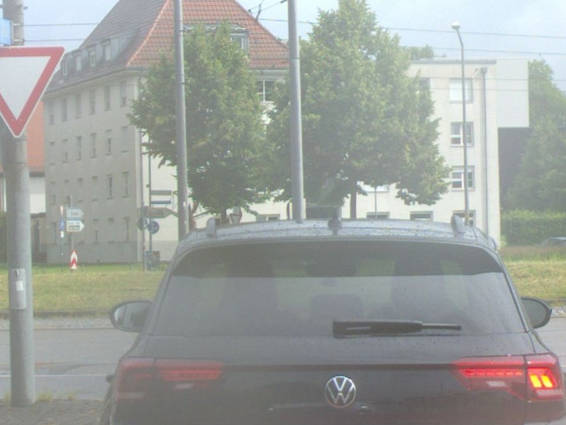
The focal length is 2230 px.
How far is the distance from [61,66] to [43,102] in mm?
326

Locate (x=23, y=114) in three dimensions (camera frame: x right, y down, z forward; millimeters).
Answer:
(-2100, -789, 18049)

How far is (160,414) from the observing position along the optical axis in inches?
300

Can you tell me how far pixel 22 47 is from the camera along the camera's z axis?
18.0 m

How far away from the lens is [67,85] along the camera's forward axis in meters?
18.1

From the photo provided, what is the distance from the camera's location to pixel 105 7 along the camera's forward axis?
1805 cm

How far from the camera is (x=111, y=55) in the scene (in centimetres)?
1810

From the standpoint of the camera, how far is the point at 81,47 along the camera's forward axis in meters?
18.1

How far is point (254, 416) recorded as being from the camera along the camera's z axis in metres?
7.57

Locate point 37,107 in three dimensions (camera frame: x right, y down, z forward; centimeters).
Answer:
(-199, -85, 1806)

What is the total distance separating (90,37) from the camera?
710 inches

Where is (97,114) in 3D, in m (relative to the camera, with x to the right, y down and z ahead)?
(-1.50, -0.79, 18.08)

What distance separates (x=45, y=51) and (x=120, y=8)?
71 cm

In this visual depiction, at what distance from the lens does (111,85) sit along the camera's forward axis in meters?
18.1
